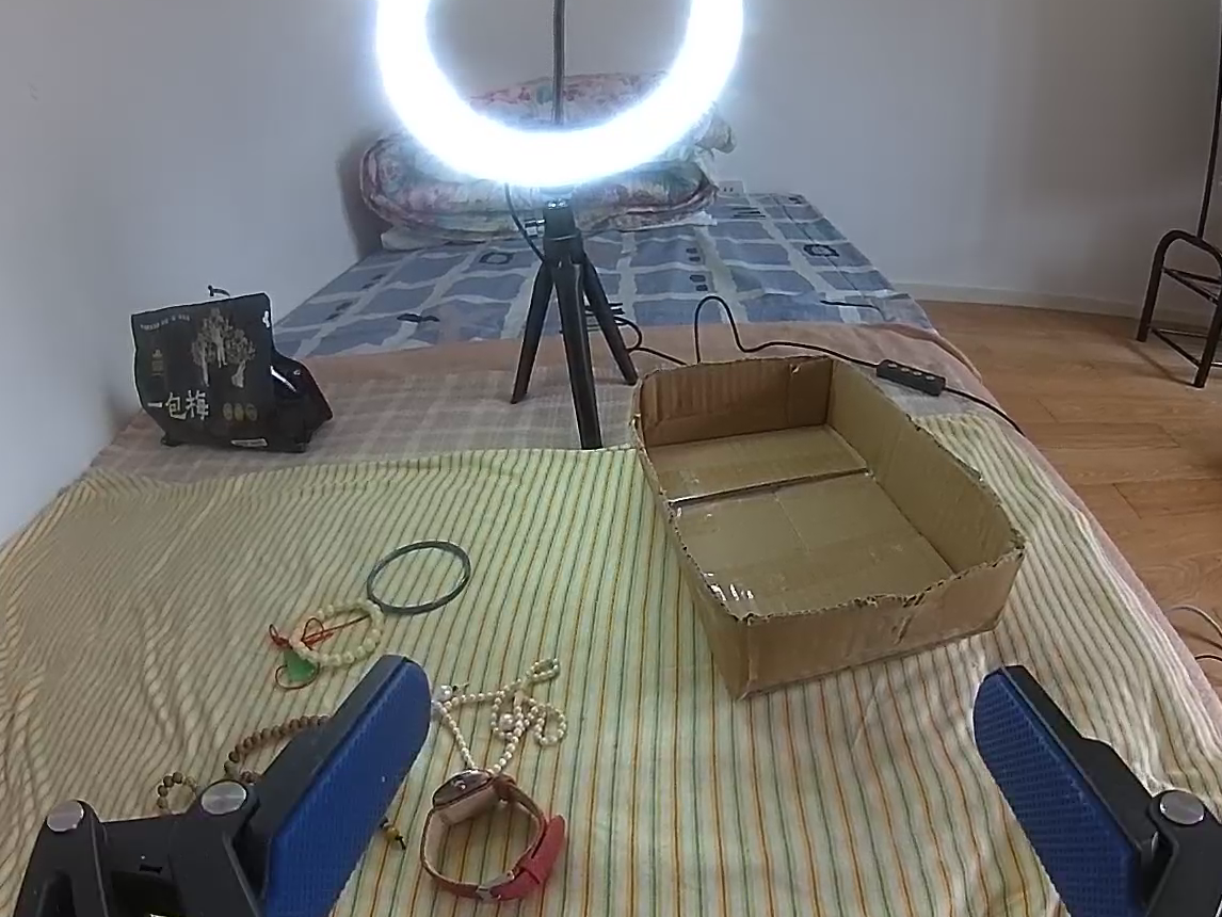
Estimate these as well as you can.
How far does the camera sit from the cardboard box at pixel [836, 539]?
(1) 25.7 centimeters (2) 65.3 centimeters (3) 16.2 centimeters (4) 41.0 centimeters
4
To pick up the cardboard box at pixel [836, 539], how wide is it across?
(1) 18.2 centimeters (2) 36.4 centimeters (3) 4.6 centimeters (4) 9.1 centimeters
1
What's the distance from my viewpoint to the striped cloth at pixel [794, 900]?
(1) 22.6 centimeters (2) 35.3 centimeters
1
Taking depth into account, what's the distance between the tripod at pixel [569, 278] and the red-strapped watch at pixel [463, 799]?
(1) 38.7 centimeters (2) 21.4 centimeters (3) 70.0 centimeters
1
